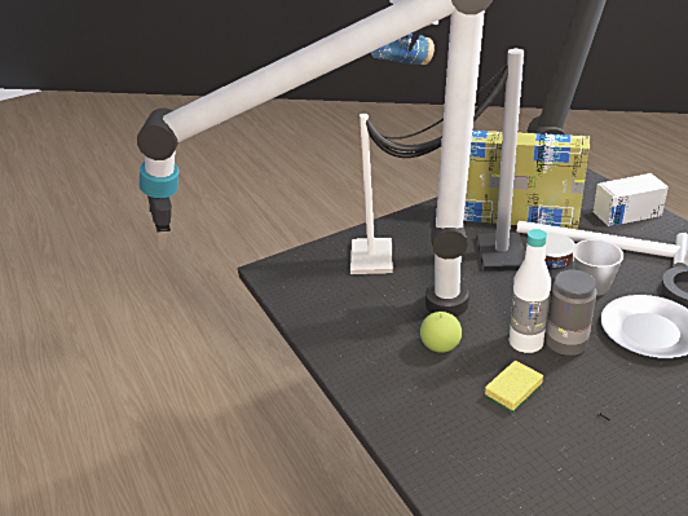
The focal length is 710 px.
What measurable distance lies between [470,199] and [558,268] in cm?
25.4

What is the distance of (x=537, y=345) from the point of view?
124.6cm

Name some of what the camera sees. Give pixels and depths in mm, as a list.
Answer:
- box (536, 179): 1507 mm
- jar (570, 312): 1178 mm
- sponge (514, 387): 1153 mm

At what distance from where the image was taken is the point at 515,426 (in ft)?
3.67

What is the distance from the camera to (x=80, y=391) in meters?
2.48

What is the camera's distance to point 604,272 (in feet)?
4.33

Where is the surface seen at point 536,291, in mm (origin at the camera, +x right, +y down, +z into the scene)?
(318, 56, 1173)

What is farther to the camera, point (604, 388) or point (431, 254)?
point (431, 254)

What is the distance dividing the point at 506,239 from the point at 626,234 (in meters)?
0.28

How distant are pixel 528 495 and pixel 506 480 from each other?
38 millimetres

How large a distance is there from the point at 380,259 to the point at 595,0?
685 millimetres

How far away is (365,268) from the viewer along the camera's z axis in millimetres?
1465

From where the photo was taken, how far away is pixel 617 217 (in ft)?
5.08

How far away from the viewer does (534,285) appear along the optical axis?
1.17 m

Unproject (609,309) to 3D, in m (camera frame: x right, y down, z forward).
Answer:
(0.490, 0.095, 1.308)

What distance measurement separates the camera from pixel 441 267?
4.252 feet
